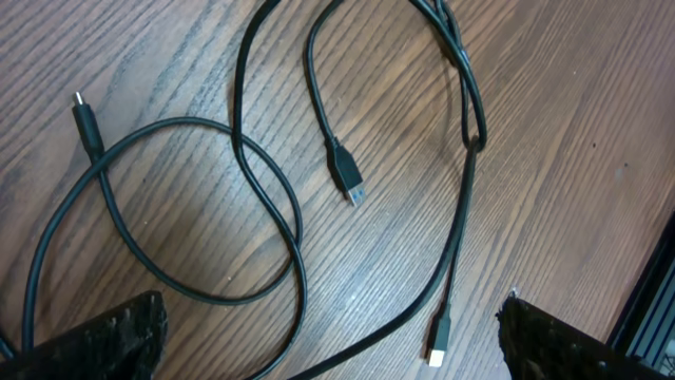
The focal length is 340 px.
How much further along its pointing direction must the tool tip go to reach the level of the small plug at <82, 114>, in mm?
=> 106 millimeters.
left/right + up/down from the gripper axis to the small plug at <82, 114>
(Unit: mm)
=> Left 133 millimeters; up 30 millimeters.
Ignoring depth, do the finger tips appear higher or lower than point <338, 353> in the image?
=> Higher.
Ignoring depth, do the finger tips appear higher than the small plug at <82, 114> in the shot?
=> No.
